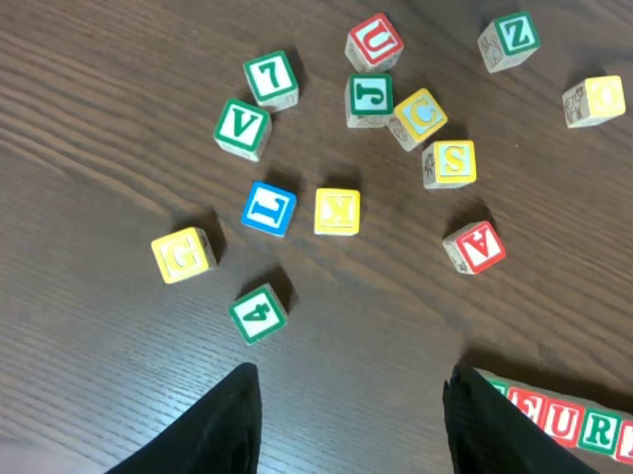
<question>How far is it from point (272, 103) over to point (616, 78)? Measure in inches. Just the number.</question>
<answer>10.2</answer>
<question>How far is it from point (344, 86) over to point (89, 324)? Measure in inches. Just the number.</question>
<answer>10.1</answer>
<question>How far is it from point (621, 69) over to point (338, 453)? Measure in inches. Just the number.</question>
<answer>15.2</answer>
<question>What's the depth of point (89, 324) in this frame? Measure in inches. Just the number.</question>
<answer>12.4</answer>
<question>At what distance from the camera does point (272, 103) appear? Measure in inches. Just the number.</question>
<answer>12.0</answer>
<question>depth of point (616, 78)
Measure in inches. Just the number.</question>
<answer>12.0</answer>
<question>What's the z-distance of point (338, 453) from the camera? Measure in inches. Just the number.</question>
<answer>12.5</answer>
